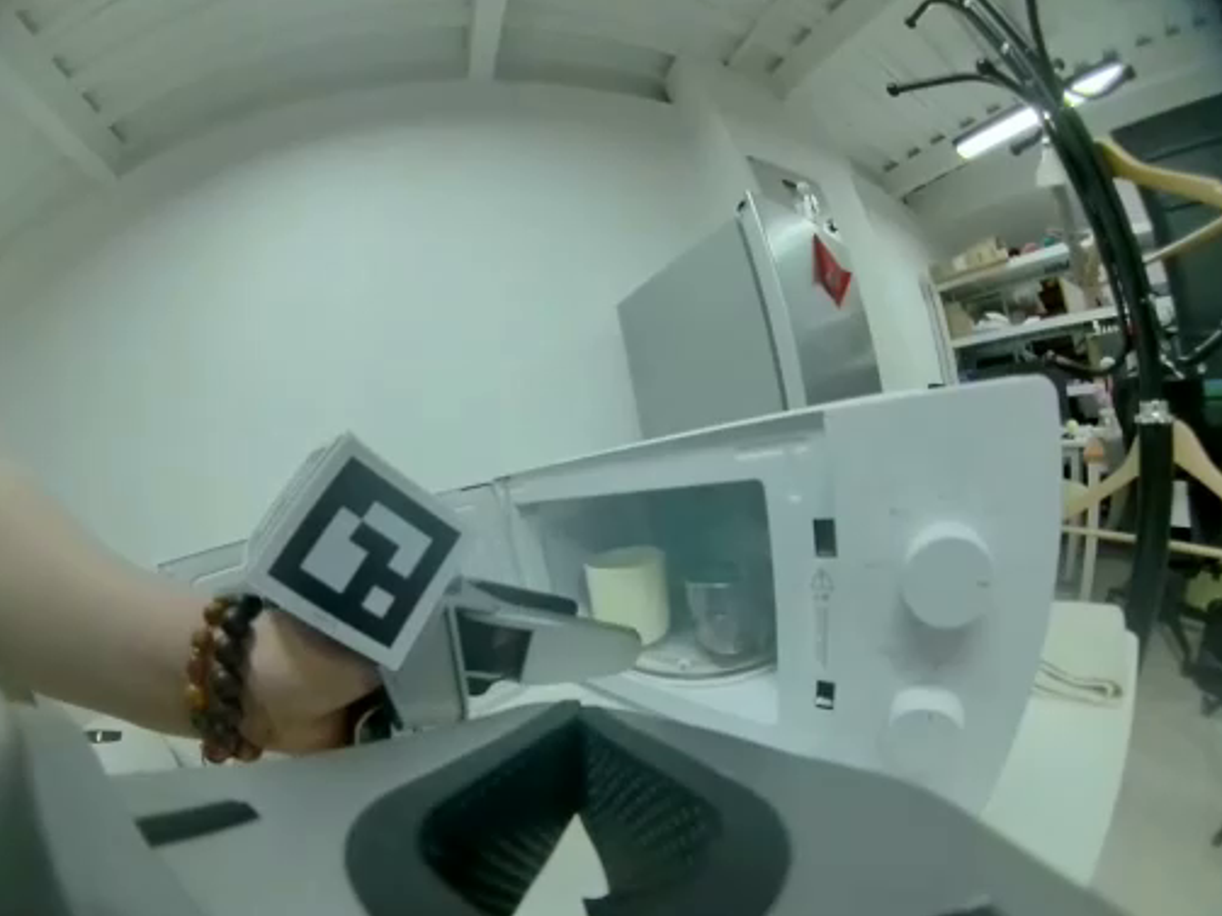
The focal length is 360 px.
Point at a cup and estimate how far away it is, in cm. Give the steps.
Pixel: (630, 594)
Endpoints: (592, 601), (667, 592)
Apparent size = sqrt((667 - 592)^2 + (601 - 592)^2) = 76 px
Real size: about 7.6 cm
Depth = focal length * real size / apparent size = 360 * 7.6 / 76 = 36.0 cm
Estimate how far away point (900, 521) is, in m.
0.120
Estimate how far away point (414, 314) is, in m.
0.919
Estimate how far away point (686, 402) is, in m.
0.912
